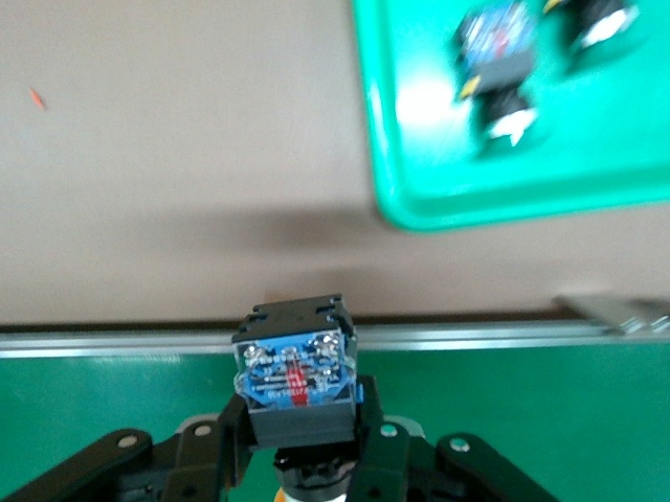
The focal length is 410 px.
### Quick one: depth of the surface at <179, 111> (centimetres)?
26.3 centimetres

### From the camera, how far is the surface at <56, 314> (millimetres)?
299 millimetres

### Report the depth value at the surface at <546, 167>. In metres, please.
0.257 metres

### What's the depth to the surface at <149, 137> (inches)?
10.5 inches

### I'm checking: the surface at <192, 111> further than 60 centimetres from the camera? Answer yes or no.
no

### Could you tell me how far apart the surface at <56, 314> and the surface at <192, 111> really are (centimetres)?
18.3 centimetres

